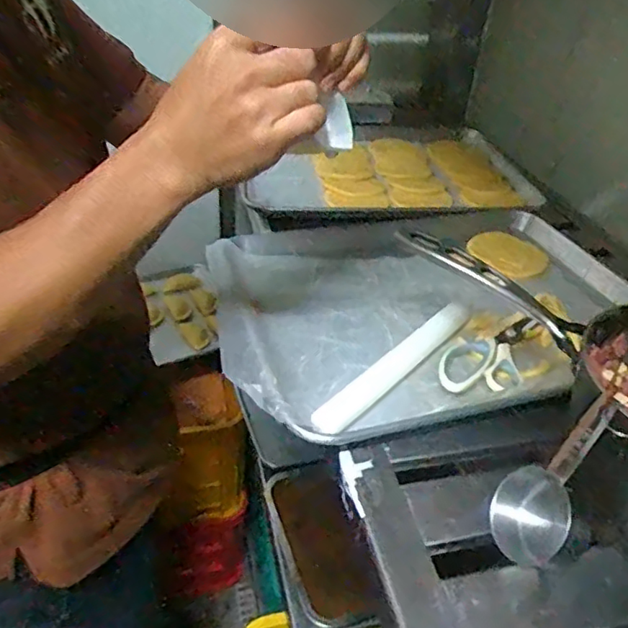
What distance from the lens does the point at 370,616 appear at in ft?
2.642

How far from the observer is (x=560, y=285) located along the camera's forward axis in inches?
28.09

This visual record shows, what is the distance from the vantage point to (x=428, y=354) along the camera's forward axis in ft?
1.877

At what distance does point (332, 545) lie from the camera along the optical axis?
0.870 m

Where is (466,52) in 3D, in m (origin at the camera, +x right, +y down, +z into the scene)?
(0.316, -0.544, 1.194)

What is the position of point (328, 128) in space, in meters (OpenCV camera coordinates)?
(0.011, -0.144, 0.446)

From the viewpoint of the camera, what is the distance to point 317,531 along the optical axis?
2.931 ft

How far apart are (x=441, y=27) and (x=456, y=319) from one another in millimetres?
794

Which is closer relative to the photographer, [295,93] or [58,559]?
[295,93]

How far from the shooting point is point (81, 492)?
587 mm

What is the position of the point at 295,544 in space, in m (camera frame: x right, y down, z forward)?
(-0.029, 0.357, 0.893)

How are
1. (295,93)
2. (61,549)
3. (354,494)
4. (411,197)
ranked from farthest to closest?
(411,197), (61,549), (354,494), (295,93)

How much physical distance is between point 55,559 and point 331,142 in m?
0.494

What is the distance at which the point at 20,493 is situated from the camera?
55.2 cm

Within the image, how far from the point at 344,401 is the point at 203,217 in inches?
13.27

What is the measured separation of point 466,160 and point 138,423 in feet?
2.205

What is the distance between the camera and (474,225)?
78.9cm

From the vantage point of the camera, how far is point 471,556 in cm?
41.2

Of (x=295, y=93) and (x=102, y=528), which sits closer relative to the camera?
(x=295, y=93)

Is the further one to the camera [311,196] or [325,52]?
[311,196]

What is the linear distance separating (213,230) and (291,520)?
0.476 m

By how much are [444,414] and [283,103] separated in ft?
0.927

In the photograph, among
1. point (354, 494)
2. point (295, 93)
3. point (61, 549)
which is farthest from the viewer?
point (61, 549)
